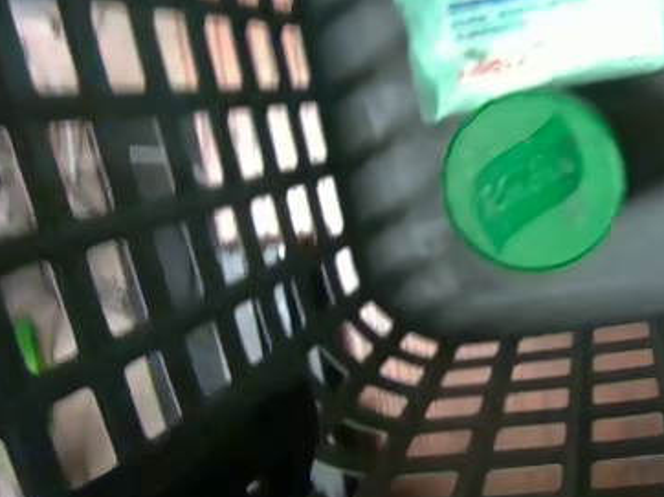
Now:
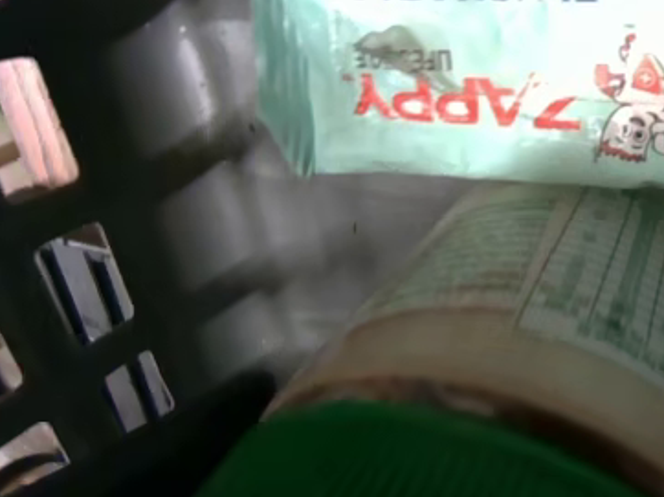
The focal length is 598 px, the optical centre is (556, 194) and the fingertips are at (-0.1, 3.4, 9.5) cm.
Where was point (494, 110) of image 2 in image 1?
[503, 67]
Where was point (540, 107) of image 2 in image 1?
[516, 62]
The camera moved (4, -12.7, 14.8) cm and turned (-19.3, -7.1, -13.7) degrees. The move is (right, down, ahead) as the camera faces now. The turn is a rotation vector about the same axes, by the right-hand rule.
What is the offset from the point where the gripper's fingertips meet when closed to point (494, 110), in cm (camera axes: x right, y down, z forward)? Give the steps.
In image 1: (503, 67)
Lens distortion: small
Without the rotation = (503, 67) rotated by (19.3, 7.1, 13.7) degrees = (638, -169)
Shift in y = -169 - 110 = -279 px
Pixels from centre = -169 - 194 = -363 px
Depth = (focal length × move down - pixels from centre × move ahead) / shift = (598 × (-12.7) - (-363) × 14.8) / (-279) = (-7594.6 - (-5372.4)) / (-279) = -2222.2 / (-279) = 8.0 cm
Right of the camera = (x - centre x) × depth / focal length = (494 - 556) × 8.0 / 598 = -0.8 cm
Down from the camera = (y - centre y) × depth / focal length = (110 - 194) × 8.0 / 598 = -1.1 cm
Offset = (right, down, depth) - fingertips = (-0.8, -1.1, 8.0) - (-0.1, 3.4, 9.5) = (-0.7, -4.5, -1.5) cm
Would closing now pinch that exact spot? no
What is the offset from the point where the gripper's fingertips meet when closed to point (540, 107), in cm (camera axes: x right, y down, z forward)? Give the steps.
In image 1: (516, 62)
Lens distortion: small
Without the rotation = (516, 62) rotated by (19.3, 7.1, 13.7) degrees = (654, -172)
Shift in y = -172 - 107 = -279 px
Pixels from centre = -172 - 194 = -366 px
Depth = (focal length × move down - pixels from centre × move ahead) / shift = (598 × (-12.7) - (-366) × 14.8) / (-279) = (-7594.6 - (-5416.8)) / (-279) = -2177.8 / (-279) = 7.8 cm
Right of the camera = (x - centre x) × depth / focal length = (540 - 556) × 7.8 / 598 = -0.2 cm
Down from the camera = (y - centre y) × depth / focal length = (107 - 194) × 7.8 / 598 = -1.1 cm
Offset = (right, down, depth) - fingertips = (-0.2, -1.1, 7.8) - (-0.1, 3.4, 9.5) = (-0.1, -4.5, -1.7) cm
Would closing now pinch that exact spot? no
